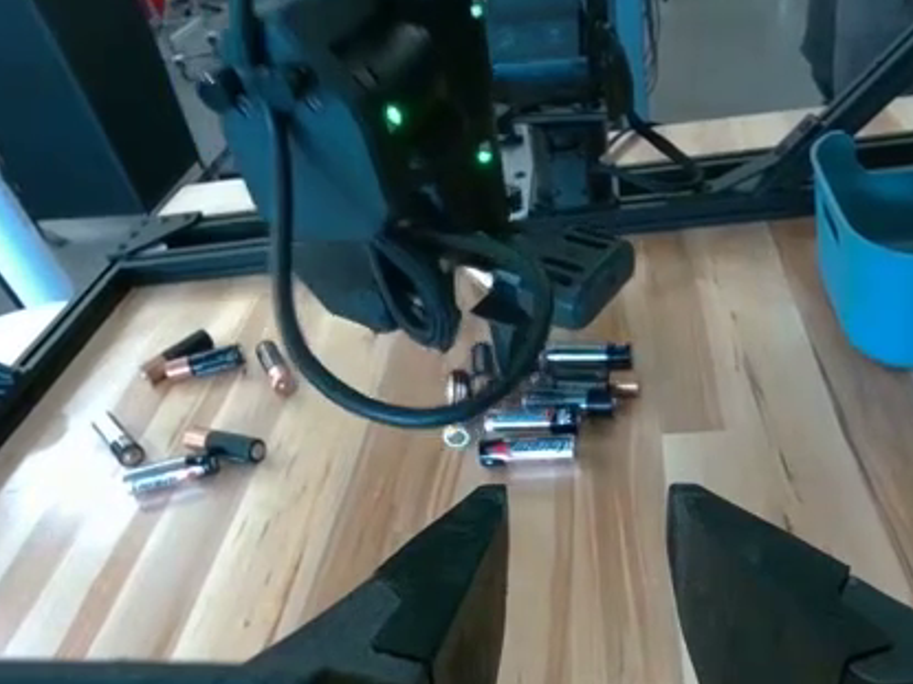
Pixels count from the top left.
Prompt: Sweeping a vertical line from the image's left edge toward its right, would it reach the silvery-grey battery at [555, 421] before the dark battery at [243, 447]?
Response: no

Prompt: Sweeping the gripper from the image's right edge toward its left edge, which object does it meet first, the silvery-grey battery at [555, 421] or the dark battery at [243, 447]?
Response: the silvery-grey battery

